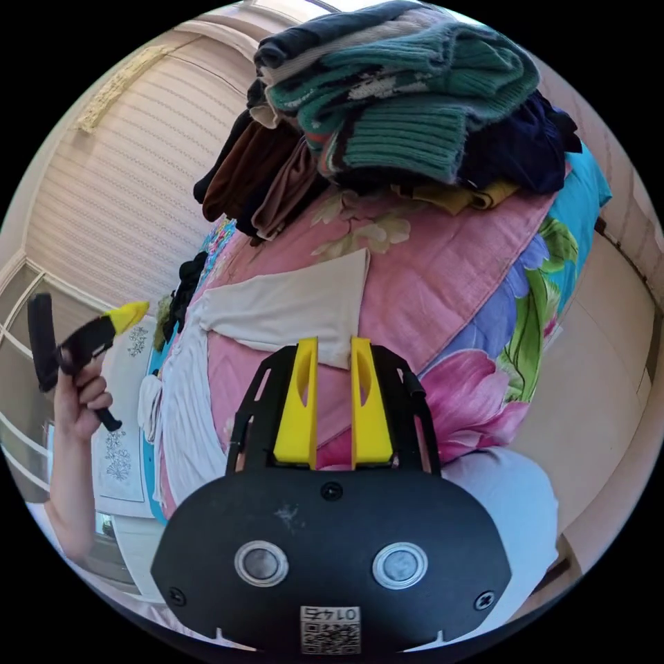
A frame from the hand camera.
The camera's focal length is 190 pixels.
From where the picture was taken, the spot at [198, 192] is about 296 mm away.
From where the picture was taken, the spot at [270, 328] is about 263 mm away.
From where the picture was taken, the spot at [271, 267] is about 333 mm away.
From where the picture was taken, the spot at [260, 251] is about 401 mm away.
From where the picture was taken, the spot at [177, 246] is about 1299 mm away.
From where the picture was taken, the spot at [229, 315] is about 347 mm away.
